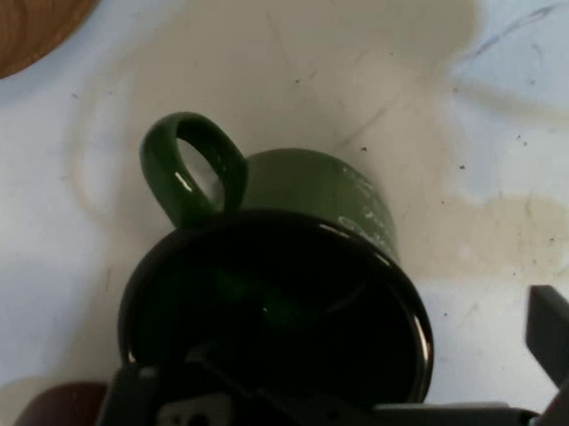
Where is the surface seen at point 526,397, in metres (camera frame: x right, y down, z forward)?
(0.105, 0.081, 0.268)

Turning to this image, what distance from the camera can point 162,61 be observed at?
22.2 centimetres

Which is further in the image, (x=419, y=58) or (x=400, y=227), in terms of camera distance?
(x=400, y=227)

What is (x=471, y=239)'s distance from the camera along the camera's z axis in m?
0.24

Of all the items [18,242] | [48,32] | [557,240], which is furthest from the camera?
[18,242]

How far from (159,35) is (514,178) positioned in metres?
0.14

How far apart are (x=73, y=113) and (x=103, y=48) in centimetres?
2.9

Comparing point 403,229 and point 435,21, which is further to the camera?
point 403,229

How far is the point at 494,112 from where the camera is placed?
0.717ft

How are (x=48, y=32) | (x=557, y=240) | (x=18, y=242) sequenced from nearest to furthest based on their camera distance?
1. (x=48, y=32)
2. (x=557, y=240)
3. (x=18, y=242)

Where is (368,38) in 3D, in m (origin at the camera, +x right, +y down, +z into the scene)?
(0.030, -0.062, 0.212)

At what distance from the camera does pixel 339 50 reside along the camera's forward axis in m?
0.21

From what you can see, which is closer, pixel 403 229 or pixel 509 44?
pixel 509 44

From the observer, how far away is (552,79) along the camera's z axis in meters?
0.21

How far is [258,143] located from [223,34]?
0.04 m

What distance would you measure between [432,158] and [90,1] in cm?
13.3

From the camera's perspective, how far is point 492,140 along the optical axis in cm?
22.3

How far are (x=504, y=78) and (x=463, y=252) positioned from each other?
7.0 centimetres

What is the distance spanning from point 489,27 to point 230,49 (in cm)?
9.0

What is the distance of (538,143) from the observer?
0.22 m

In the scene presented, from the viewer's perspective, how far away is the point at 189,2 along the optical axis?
213 mm

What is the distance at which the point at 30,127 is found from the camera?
0.24 m

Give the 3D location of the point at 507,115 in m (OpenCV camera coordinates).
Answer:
(0.080, -0.035, 0.219)
